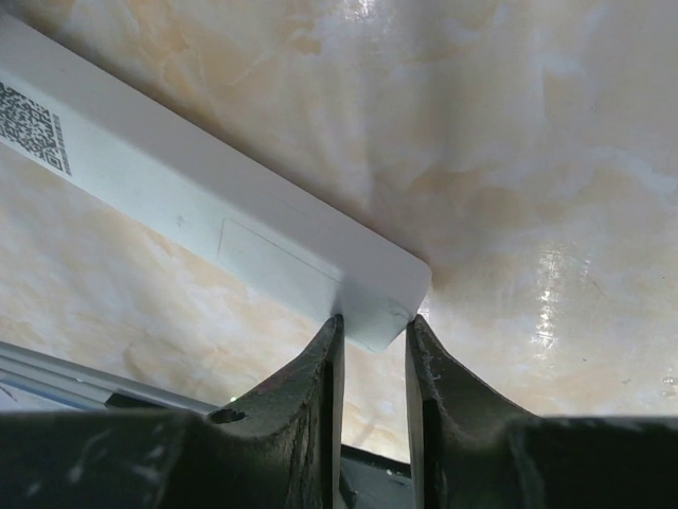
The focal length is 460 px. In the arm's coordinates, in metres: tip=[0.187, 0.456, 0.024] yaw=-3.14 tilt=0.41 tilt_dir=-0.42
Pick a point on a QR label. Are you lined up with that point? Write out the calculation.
QR label: pixel (21, 119)
Where the gripper would land: (375, 320)
Error right in the image ≈ -0.106 m
Error up in the image ≈ 0.056 m
Image right, in the arm's axes = (cos(yaw), sin(yaw)) = (cos(-3.14), sin(-3.14)) = (-1.000, -0.002)
Image up, in the arm's axes = (-sin(yaw), cos(yaw)) = (0.002, -1.000)
Move = error right × image right + error up × image up = -0.106 × (-1.000, -0.002) + 0.056 × (0.002, -1.000) = (0.106, -0.056) m
New position = tip + move = (0.187, 0.456) + (0.106, -0.056) = (0.293, 0.400) m
Distance to move = √(0.106² + (-0.056)²) = 0.120 m
Lined up (within 0.02 m)? 0.120 ≥ 0.02, so no
